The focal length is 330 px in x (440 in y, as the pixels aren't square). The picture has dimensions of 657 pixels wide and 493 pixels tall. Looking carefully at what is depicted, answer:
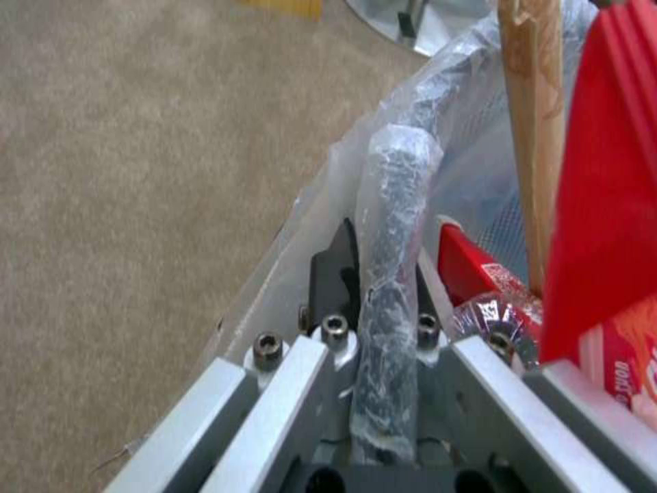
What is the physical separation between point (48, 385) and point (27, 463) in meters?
0.061

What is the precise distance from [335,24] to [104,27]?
1.743 feet

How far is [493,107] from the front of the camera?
0.149 meters

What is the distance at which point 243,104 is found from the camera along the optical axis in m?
0.669

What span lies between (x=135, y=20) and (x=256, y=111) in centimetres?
33.7

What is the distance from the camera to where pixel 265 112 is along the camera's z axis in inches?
26.35

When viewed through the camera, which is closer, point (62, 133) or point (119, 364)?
point (119, 364)

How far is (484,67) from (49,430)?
47.4cm

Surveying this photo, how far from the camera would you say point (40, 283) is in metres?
0.430

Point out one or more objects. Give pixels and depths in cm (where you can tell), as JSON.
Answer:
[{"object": "red packet", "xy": [602, 205]}, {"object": "wooden stick", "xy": [538, 117], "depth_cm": 9.7}]

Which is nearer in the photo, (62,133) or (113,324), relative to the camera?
(113,324)

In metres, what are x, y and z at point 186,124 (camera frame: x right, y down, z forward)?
(-0.260, -0.167, 0.612)

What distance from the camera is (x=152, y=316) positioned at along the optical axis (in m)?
0.438

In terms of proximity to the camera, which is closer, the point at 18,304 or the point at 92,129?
the point at 18,304

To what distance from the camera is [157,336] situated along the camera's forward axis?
42.7 cm

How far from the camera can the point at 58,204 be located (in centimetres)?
48.7

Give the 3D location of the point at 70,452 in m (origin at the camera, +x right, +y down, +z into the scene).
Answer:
(-0.276, 0.164, 0.354)

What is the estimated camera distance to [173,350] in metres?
0.423
